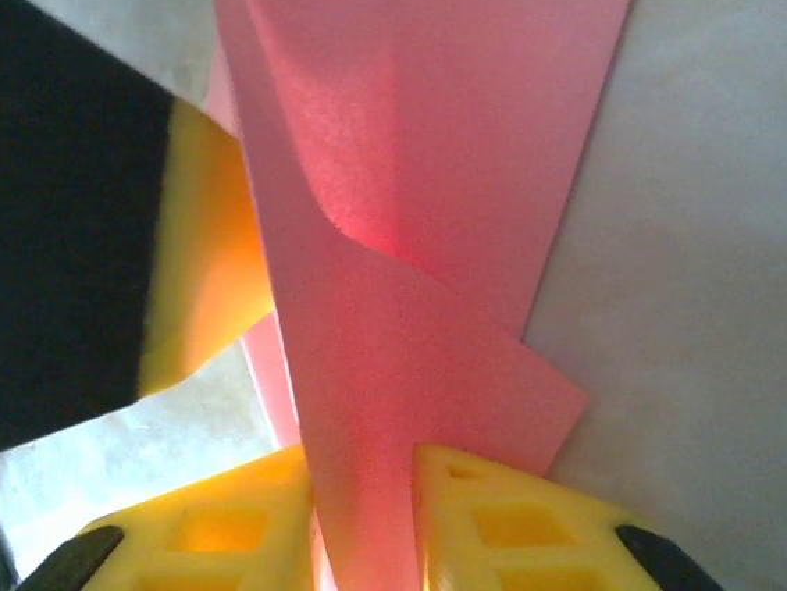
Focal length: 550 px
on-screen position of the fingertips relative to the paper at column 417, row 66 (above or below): below
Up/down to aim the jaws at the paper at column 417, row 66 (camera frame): up
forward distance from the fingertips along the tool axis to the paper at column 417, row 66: 2.9 cm
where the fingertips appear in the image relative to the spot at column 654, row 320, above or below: below
